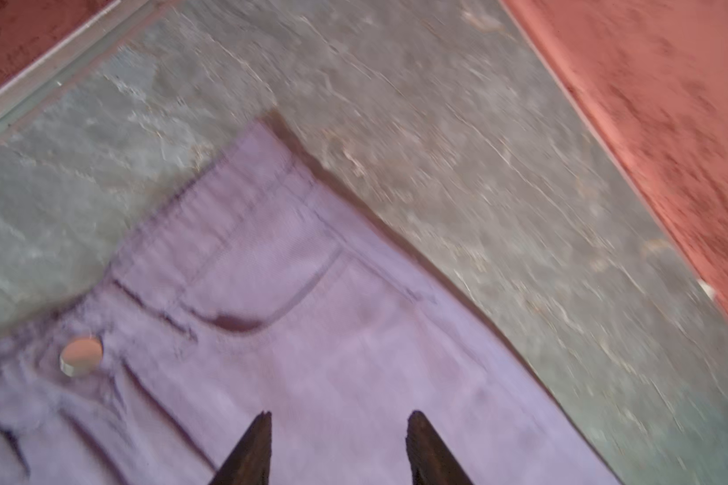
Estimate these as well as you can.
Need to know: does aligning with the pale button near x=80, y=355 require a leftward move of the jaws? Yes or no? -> Yes.
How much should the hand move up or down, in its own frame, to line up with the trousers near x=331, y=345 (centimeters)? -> Down: 6.0 centimeters.
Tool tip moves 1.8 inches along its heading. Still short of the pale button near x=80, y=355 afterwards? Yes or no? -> Yes.
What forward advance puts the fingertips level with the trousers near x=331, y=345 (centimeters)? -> About 10.2 centimeters.
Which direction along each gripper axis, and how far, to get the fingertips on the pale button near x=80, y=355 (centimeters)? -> Left: 15.2 centimeters, down: 3.8 centimeters, forward: 7.0 centimeters.
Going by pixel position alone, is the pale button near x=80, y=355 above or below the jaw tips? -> Above.
